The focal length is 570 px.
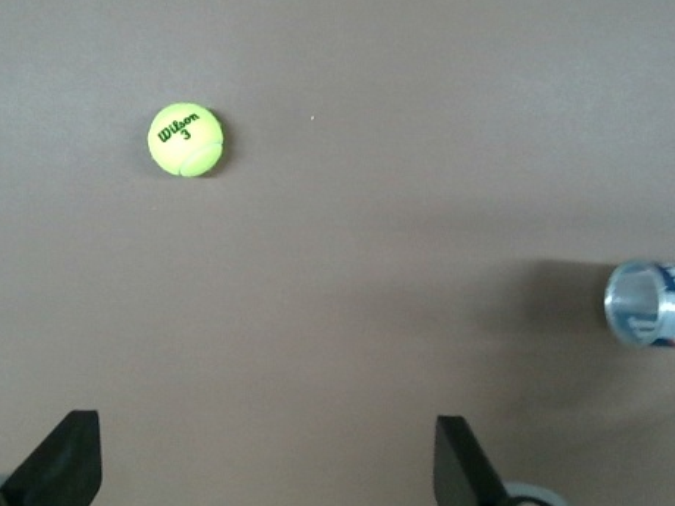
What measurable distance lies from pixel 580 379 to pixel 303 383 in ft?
0.979

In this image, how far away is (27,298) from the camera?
22.60 inches

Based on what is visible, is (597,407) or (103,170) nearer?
(103,170)

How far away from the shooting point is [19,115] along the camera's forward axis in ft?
1.774

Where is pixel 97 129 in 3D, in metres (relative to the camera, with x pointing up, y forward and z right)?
(0.123, 0.549, -0.240)

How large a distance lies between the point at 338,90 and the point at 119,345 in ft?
1.141

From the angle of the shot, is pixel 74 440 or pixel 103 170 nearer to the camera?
pixel 74 440

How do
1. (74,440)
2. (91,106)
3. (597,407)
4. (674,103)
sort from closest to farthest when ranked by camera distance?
(74,440) → (91,106) → (674,103) → (597,407)

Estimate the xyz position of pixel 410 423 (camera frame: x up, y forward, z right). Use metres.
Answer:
(-0.183, 0.626, 0.077)

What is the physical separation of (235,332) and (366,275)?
14.9 centimetres

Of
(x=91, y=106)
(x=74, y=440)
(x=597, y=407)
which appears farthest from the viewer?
(x=597, y=407)

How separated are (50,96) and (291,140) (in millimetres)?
243

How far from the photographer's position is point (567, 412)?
2.088 ft

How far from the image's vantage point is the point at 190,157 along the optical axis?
0.505 meters

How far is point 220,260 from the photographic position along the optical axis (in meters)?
0.580

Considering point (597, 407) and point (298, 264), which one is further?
point (597, 407)

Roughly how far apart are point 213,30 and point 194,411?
15.55 inches

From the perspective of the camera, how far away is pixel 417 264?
0.596 m

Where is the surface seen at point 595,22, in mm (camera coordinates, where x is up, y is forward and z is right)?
(228, 564, 253)

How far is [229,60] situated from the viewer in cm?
54.6

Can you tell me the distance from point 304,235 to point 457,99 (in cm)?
20.5

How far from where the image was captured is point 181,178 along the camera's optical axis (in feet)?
1.846

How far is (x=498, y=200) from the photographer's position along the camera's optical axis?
589 millimetres
